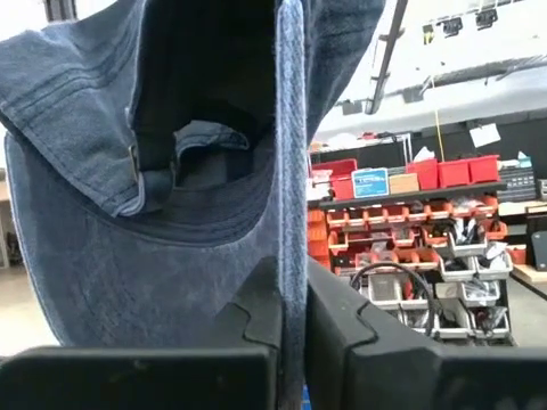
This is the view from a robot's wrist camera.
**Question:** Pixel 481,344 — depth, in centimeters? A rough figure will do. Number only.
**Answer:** 194

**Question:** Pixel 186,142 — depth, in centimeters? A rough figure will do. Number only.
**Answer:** 18

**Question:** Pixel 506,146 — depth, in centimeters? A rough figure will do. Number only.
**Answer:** 437

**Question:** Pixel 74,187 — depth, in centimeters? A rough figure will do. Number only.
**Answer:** 16

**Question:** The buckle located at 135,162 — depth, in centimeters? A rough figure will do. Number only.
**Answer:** 17

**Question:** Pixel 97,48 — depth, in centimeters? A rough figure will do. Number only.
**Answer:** 17

